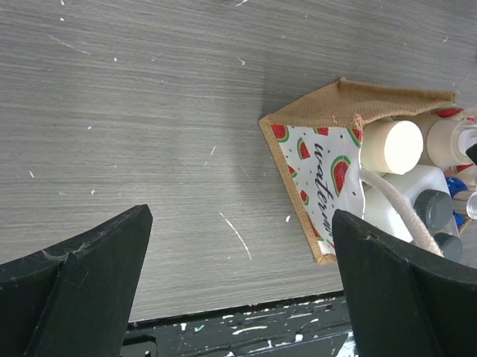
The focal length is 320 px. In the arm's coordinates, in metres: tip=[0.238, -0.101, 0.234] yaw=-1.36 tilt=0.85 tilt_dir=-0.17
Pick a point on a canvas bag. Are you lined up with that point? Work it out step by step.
Canvas bag: at (314, 135)
Going straight down, the gripper lands at: (163, 170)
Error right in the picture ~ 0.137 m
Error up in the picture ~ 0.040 m
Picture right, in the arm's axes = (cos(yaw), sin(yaw)) = (cos(-1.36), sin(-1.36)) = (0.209, -0.978)
Picture up, in the arm's axes = (-sin(yaw), cos(yaw)) = (0.978, 0.209)
Move = error right * picture right + error up * picture up = 0.137 * (0.209, -0.978) + 0.040 * (0.978, 0.209) = (0.068, -0.126) m
Target = tip + move = (0.238, -0.101) + (0.068, -0.126) = (0.306, -0.227) m
Distance to move = sqrt(0.068**2 + (-0.126)**2) = 0.143 m
Lined up (within 0.02 m)? 0.143 >= 0.02, so no
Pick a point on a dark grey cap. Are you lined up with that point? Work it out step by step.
Dark grey cap: at (434, 204)
Going straight down, the gripper lands at: (163, 170)
Error right in the picture ~ 0.198 m
Error up in the picture ~ -0.018 m
Picture right, in the arm's axes = (cos(yaw), sin(yaw)) = (cos(-1.36), sin(-1.36)) = (0.209, -0.978)
Picture up, in the arm's axes = (-sin(yaw), cos(yaw)) = (0.978, 0.209)
Move = error right * picture right + error up * picture up = 0.198 * (0.209, -0.978) + (-0.018) * (0.978, 0.209) = (0.024, -0.197) m
Target = tip + move = (0.238, -0.101) + (0.024, -0.197) = (0.262, -0.298) m
Distance to move = sqrt(0.024**2 + (-0.197)**2) = 0.198 m
Lined up (within 0.02 m)? 0.198 >= 0.02, so no
